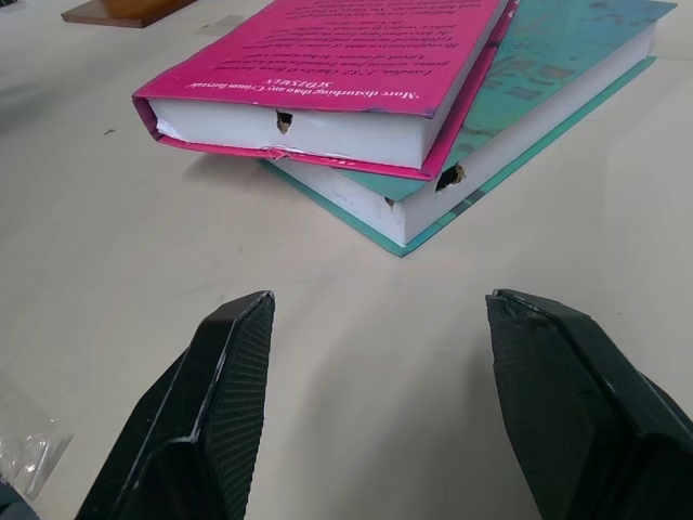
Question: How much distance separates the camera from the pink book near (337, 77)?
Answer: 0.176 meters

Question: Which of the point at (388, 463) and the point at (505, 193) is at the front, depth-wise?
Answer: the point at (388, 463)

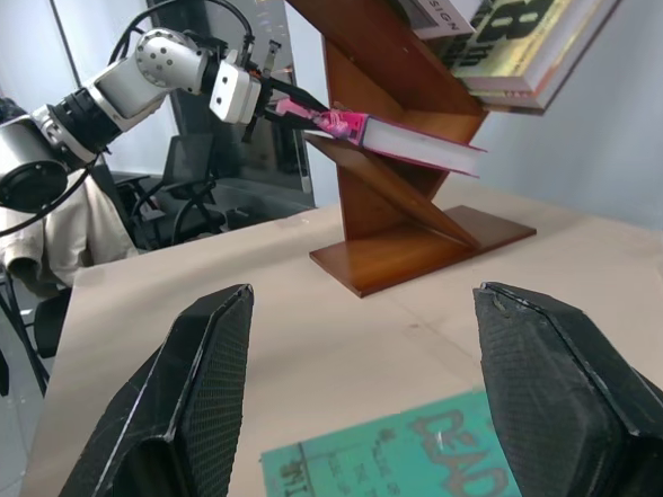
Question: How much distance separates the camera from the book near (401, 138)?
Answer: 0.438 meters

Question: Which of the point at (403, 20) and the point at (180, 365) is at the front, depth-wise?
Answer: the point at (180, 365)

